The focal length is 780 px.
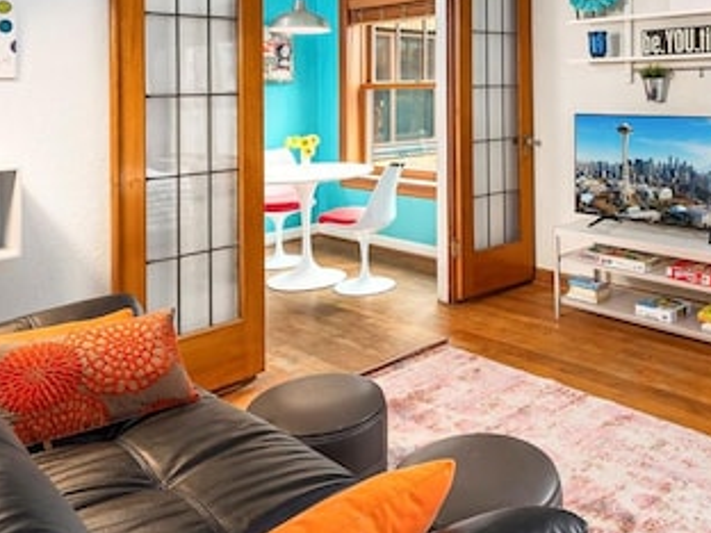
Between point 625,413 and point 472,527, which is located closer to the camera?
point 472,527

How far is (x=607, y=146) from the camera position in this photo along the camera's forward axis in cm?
429

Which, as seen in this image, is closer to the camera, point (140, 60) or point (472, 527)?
point (472, 527)

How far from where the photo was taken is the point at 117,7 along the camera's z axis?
325 centimetres

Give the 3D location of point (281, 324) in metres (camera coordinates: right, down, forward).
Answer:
(-0.40, 0.33, 4.69)

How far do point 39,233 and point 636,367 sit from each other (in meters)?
2.67

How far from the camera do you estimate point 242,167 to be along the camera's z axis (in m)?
3.69

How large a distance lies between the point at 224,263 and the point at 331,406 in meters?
1.54

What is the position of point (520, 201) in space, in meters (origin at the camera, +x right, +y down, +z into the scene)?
(1.12, -0.44, 5.18)

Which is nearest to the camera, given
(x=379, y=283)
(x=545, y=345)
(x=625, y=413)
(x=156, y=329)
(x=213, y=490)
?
(x=213, y=490)

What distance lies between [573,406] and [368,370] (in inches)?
41.0

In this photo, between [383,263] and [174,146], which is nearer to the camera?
[174,146]

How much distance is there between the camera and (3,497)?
0.87m

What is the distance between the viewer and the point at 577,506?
2.47 meters

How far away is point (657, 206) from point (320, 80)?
382 cm

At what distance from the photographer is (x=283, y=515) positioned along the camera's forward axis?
174 cm

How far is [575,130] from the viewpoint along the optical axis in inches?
176

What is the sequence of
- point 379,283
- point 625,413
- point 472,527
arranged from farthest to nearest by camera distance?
point 379,283 → point 625,413 → point 472,527

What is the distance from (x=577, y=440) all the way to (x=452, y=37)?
2700mm

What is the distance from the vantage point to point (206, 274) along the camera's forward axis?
3.74 metres

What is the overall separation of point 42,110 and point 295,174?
234 centimetres

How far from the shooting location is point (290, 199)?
6.19 meters

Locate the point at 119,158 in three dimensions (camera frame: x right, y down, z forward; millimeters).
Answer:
(-936, -448, 3373)
